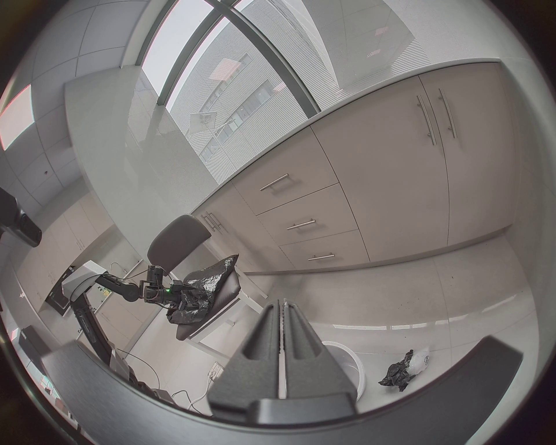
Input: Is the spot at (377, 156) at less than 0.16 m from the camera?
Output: No.
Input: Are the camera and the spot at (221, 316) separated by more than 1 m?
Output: No.
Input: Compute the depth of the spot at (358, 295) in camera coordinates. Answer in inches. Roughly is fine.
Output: About 26 in.
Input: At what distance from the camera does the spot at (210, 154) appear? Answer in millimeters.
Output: About 1311 mm.
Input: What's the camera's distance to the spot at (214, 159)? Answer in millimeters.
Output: About 1324 mm.
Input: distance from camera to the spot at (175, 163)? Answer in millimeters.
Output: About 1206 mm.
